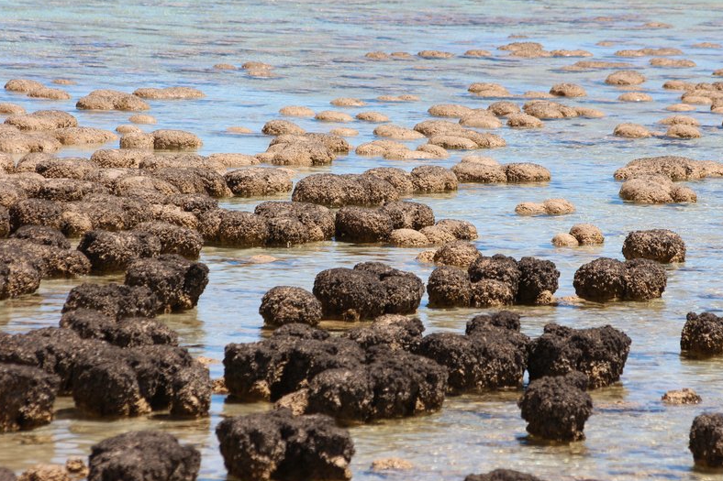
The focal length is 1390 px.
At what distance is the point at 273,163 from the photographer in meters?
20.4

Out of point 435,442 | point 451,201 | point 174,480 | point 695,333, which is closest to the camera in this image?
point 174,480

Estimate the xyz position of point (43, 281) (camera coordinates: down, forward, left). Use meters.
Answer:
(0.40, 13.40, 3.03)

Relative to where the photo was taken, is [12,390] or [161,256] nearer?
[12,390]

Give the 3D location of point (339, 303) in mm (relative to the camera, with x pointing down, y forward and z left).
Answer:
(556, 12254, 197)

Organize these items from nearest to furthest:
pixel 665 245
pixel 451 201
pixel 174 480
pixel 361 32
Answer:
pixel 174 480, pixel 665 245, pixel 451 201, pixel 361 32

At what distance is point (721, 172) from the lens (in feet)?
67.7

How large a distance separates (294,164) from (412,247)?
520 centimetres

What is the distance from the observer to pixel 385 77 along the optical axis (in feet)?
108

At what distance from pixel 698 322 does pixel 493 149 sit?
11.3 m

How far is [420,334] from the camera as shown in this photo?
429 inches

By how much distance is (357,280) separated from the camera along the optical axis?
12253 mm

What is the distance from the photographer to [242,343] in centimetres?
1089

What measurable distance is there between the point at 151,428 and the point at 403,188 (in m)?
9.51

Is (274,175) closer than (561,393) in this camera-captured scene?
No

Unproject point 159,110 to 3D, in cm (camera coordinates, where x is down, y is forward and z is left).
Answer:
(-242, 2602, 375)

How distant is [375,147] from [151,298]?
32.4ft

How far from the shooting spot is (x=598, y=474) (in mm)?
8604

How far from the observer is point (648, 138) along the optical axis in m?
24.3

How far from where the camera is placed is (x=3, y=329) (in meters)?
11.7

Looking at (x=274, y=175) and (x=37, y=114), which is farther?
(x=37, y=114)

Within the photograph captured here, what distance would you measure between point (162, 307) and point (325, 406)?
132 inches

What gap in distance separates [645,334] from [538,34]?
3391 centimetres
